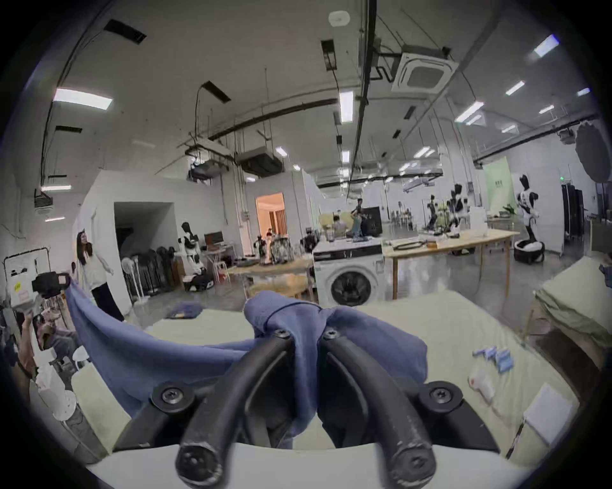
Relative to the camera, is pixel (x=265, y=160) farther off than pixel (x=414, y=267)? yep
I need to know which of pixel (x=192, y=243) and pixel (x=233, y=163) is farther from the camera. Pixel (x=233, y=163) is farther.
If I'm looking through this camera, how far away is pixel (x=287, y=218)? About 6.63 metres.
